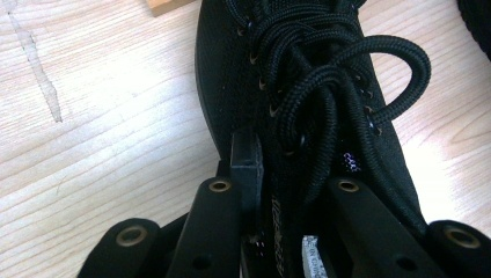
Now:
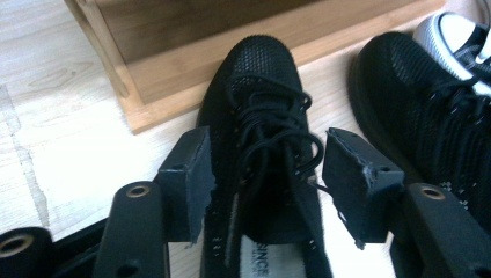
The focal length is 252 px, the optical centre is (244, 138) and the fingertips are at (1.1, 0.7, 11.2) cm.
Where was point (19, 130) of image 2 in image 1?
[16, 7]
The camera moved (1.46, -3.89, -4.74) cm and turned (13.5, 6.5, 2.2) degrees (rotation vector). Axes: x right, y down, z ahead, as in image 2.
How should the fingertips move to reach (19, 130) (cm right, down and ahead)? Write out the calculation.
Same point in image 1: (16, 7)
Lens distortion: small
Without the rotation = (16, 7) rotated by (-13.5, -6.5, -2.2) degrees = (-21, 74)
Parallax in y = 74 - 130 = -56 px
Pixels from centre = 74 - 138 = -64 px
Depth = (focal length · move down - pixels from centre · move ahead) / parallax = (252 · (-3.89) - (-64) · (-4.74)) / (-56) = (-980.28 - 303.36) / (-56) = -1283.64 / (-56) = 22.9 cm
Right of the camera ≈ -20.7 cm
Down from the camera ≈ -0.8 cm
Offset = (right, down, depth) - fingertips = (-20.7, -0.8, 22.9) - (1.1, 0.7, 11.2) = (-21.8, -1.5, 11.7) cm
Between the fingers? no
